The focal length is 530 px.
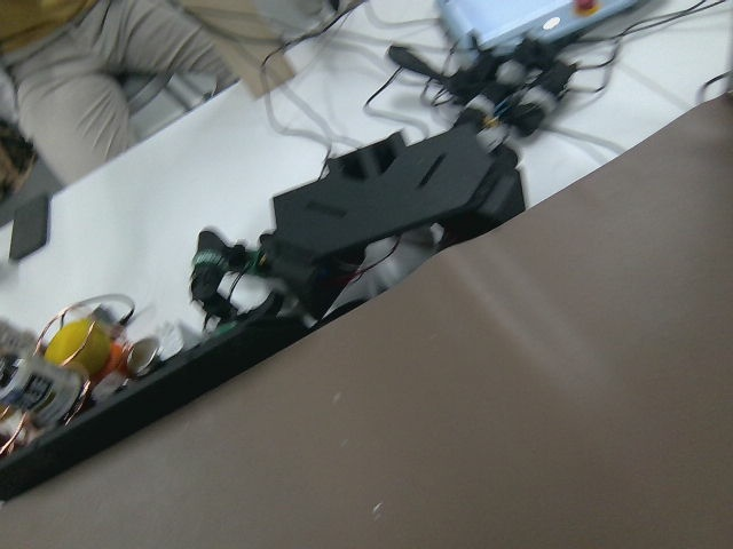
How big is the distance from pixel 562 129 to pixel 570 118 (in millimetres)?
20

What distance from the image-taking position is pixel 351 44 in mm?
881

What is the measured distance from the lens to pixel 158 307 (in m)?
0.76

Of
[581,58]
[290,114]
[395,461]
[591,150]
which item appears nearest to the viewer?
[395,461]

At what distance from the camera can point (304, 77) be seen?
0.88 metres

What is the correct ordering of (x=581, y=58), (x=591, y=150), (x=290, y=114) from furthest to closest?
(x=290, y=114) > (x=581, y=58) > (x=591, y=150)

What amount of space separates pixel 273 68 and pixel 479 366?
683mm

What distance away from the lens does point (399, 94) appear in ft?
2.60

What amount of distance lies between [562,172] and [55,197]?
84.9 cm

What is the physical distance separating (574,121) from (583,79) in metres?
0.07

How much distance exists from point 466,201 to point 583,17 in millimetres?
418

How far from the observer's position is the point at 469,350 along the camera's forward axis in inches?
16.04

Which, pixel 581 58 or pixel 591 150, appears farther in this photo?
pixel 581 58

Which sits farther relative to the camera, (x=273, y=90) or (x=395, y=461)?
(x=273, y=90)

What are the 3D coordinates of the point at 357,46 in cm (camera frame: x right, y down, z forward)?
(-1.5, -37.9, 87.2)

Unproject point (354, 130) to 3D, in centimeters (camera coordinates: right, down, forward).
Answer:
(-1.9, -21.9, 79.5)

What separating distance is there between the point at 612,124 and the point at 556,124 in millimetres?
64

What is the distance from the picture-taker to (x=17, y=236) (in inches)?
36.45

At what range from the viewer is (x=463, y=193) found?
0.42 m

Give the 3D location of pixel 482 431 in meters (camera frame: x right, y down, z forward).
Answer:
(0.081, 0.108, 0.373)

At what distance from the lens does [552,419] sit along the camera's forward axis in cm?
36.2

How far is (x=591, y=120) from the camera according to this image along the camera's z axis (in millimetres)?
639
